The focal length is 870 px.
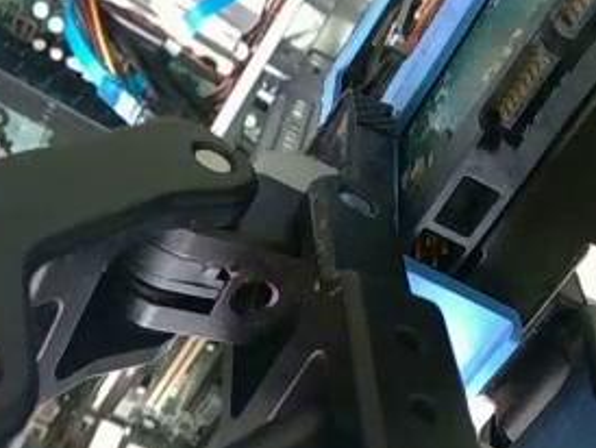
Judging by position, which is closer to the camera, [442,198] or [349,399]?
[349,399]

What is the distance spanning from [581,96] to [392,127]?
1.59 inches

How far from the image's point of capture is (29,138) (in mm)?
481

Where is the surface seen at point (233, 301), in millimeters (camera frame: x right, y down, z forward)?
(-8, 10, 111)

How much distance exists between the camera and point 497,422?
0.414 ft

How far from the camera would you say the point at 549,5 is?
11.3cm

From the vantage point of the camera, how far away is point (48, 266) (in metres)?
0.087

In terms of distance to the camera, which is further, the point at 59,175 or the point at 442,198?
the point at 442,198

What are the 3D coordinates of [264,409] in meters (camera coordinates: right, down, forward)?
(-0.004, 0.021, 0.100)

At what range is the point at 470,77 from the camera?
13.1 cm

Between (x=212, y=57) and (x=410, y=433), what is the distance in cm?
34.6

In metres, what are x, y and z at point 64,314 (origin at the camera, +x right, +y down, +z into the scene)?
(-0.025, 0.010, 0.098)

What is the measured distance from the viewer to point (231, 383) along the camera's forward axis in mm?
108

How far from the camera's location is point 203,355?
53.5 cm

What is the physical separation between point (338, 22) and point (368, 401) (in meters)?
0.380

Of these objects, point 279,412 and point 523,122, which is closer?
point 279,412

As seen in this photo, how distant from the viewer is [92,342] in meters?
0.105

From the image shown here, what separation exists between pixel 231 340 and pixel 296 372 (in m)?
0.018

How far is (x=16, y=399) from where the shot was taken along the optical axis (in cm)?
6.9

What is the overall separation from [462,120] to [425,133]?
0.044 ft

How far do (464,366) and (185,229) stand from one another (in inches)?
1.95
